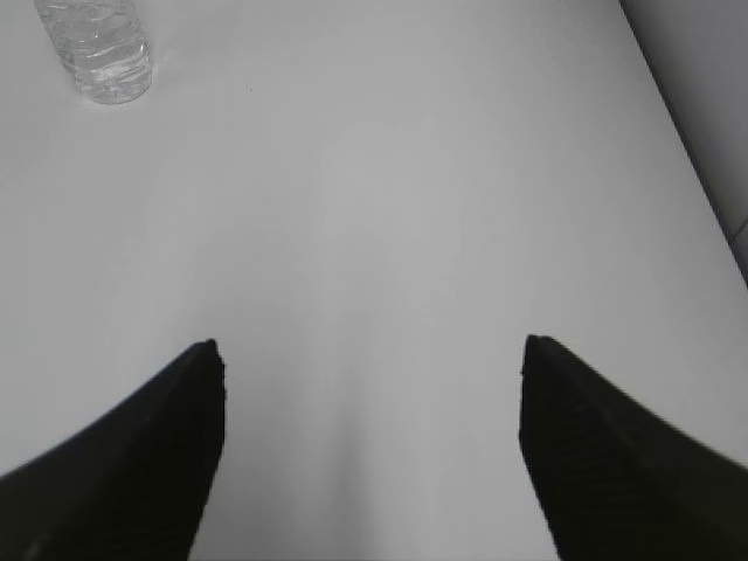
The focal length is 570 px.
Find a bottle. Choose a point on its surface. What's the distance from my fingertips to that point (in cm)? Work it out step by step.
Where the fingertips would meet: pixel (371, 379), depth: about 12.1 cm
Bottle: pixel (99, 48), depth: about 46.1 cm
Ahead = object depth - fingertip depth = 46.1 - 12.1 = 34.0 cm
Right of the fingertips: about -21.9 cm
Down from the fingertips: about -19.3 cm
Straight-line distance = sqrt(ahead^2 + right^2 + down^2) = sqrt(34.0^2 + (-21.9)^2 + (-19.3)^2) = 44.8 cm
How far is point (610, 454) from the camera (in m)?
0.079
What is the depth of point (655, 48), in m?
0.628
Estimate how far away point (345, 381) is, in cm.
37.3
